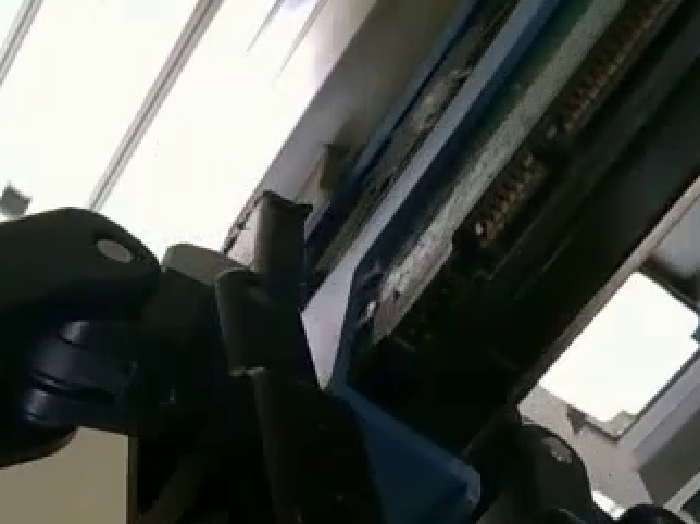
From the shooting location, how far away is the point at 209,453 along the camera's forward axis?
0.096 m

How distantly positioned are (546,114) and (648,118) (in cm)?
1.5

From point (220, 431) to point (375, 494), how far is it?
2.0cm

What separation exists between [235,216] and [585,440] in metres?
0.129

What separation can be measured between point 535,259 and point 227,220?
0.145 meters

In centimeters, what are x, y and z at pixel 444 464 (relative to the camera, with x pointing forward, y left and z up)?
(12.7, -1.4, -3.0)

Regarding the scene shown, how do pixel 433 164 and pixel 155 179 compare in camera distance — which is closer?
pixel 433 164

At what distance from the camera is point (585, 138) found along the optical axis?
12.7cm

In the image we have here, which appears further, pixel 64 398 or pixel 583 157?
pixel 583 157

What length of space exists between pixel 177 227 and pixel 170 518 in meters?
0.171

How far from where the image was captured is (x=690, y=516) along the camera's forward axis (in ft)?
0.830

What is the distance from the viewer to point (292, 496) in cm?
8.0

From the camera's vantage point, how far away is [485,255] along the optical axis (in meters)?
0.133

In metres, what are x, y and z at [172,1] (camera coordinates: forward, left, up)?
(0.236, 0.048, 0.070)

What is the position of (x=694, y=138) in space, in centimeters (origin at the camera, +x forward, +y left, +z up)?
(12.3, -4.8, 1.7)

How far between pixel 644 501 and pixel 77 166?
207 millimetres

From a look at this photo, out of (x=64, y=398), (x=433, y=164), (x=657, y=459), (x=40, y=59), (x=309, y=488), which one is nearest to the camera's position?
(x=309, y=488)

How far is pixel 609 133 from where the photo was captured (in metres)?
0.126

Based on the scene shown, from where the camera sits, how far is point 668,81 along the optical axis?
0.124 metres

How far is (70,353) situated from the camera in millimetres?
104

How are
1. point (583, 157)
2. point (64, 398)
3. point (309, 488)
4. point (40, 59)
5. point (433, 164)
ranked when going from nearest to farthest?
1. point (309, 488)
2. point (64, 398)
3. point (583, 157)
4. point (433, 164)
5. point (40, 59)

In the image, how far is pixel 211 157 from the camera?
0.252m

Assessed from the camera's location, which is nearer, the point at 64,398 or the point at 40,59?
the point at 64,398
